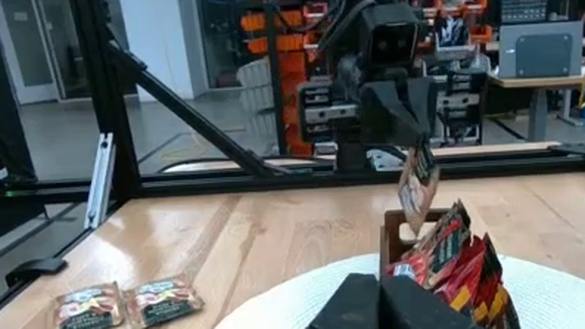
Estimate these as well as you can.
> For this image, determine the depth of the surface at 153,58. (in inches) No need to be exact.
I'd say 192 in.
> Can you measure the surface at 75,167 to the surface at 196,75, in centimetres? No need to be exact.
Roughly 195 cm.
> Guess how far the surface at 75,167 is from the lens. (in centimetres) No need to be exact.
318 cm.
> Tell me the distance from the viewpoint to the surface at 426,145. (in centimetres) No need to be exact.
About 39 cm from the camera.
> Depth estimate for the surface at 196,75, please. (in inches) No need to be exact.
It's 191 in away.
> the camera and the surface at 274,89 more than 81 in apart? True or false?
True
